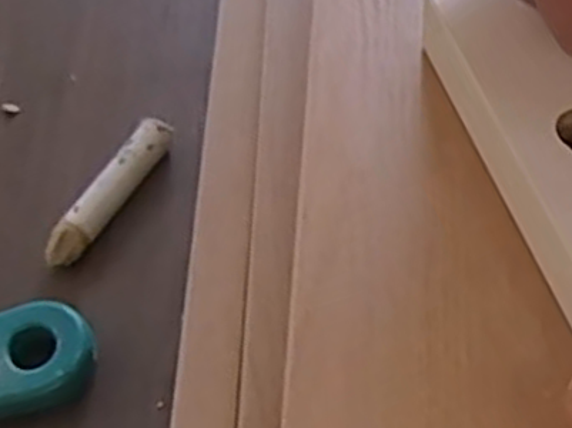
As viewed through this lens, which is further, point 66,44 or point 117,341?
point 66,44

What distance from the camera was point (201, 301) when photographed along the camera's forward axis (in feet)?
0.92

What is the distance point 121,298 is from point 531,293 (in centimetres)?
15.3

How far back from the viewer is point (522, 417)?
17.8 centimetres

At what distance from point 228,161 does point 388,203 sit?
10.8 centimetres

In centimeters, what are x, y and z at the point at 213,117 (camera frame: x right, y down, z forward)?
(-2.5, -3.3, 32.0)

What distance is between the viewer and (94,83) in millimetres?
356

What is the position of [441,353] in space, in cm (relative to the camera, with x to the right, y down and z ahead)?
(3.3, 2.9, 18.8)

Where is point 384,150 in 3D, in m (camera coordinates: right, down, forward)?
(0.024, -0.015, 0.218)

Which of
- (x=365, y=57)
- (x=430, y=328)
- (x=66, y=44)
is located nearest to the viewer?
(x=430, y=328)

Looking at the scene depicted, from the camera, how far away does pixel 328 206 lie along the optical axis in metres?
0.21

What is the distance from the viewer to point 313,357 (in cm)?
18.9

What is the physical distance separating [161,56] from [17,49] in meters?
0.06

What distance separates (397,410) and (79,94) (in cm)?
21.6

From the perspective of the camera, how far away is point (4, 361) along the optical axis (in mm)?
281

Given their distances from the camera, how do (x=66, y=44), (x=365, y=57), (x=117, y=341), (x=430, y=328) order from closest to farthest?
(x=430, y=328)
(x=365, y=57)
(x=117, y=341)
(x=66, y=44)

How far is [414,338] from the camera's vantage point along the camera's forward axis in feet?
0.62

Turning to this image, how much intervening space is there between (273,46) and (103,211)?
0.263 feet

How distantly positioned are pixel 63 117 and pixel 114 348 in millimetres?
99

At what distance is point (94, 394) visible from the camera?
285mm

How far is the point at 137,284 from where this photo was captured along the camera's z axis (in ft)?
1.00

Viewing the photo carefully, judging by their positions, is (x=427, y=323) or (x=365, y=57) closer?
(x=427, y=323)

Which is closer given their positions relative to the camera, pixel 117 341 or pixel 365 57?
pixel 365 57
